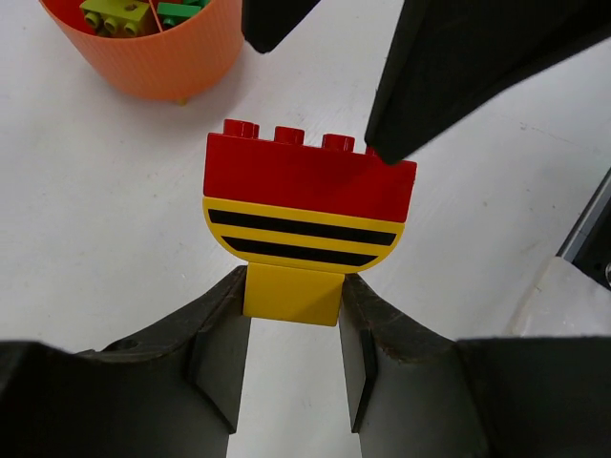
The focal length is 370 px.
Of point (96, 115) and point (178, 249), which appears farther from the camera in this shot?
point (96, 115)

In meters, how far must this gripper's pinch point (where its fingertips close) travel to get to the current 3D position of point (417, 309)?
0.192

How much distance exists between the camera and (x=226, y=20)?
11.50 inches

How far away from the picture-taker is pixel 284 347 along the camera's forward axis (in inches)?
11.78

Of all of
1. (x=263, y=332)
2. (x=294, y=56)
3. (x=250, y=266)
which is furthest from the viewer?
(x=294, y=56)

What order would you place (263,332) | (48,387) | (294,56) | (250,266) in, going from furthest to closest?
(294,56), (263,332), (250,266), (48,387)

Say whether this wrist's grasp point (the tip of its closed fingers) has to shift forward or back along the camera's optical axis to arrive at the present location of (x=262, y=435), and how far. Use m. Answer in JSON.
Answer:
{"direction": "forward", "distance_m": 0.133}

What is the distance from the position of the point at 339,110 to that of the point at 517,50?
0.968 ft

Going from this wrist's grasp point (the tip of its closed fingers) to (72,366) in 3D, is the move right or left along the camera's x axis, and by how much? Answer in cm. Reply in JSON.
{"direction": "left", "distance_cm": 2.0}

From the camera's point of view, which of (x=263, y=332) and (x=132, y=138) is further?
(x=132, y=138)

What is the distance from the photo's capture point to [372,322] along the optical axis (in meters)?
0.087

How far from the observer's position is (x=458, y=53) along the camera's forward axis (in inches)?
2.81

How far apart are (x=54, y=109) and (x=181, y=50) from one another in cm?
16.2

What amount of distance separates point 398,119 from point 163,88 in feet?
0.944

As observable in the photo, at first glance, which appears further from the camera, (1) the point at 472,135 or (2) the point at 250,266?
(1) the point at 472,135

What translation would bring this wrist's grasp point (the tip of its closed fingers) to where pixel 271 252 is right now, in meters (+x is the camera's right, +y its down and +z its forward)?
(-0.006, -0.010, -0.029)

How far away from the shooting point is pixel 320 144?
34.4 centimetres

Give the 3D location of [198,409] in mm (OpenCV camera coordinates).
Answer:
(-22, 35, 75)

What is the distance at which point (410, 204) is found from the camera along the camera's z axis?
33.1 centimetres

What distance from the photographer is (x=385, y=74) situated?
7.4 centimetres

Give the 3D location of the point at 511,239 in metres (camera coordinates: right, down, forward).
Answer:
(0.178, 0.004, 0.326)

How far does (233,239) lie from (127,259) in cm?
23.5

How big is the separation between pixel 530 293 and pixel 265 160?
0.292 metres

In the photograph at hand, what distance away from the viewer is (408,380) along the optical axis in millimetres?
46

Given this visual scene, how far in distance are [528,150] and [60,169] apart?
0.430 meters

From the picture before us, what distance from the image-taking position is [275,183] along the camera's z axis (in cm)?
11.5

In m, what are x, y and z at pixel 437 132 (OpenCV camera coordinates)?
(0.029, -0.023, 0.084)
